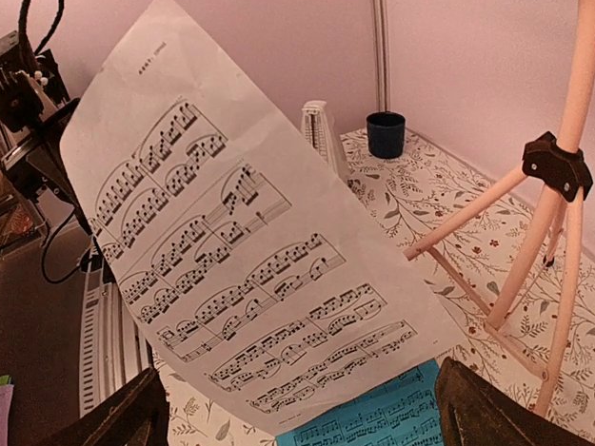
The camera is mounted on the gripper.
How far away does point <131, 344> sit from the point where this was shot? (in centimeters) -> 42.4 centimeters
which one is more distant point <382, 87> or point <213, 253> -> point <382, 87>
what is distance of point <69, 354> to the camera
(in centimeters) -> 41.0 centimeters
Does point <234, 334> appear closer to the camera than point <397, 85> in this picture? -> yes
Quick one: depth of point <225, 282>? (in centimeters) -> 16.9 centimeters
What's the as-the-crow-flies distance from point <234, 334> to point <397, 85>? (in centimeters) -> 84.3 centimeters
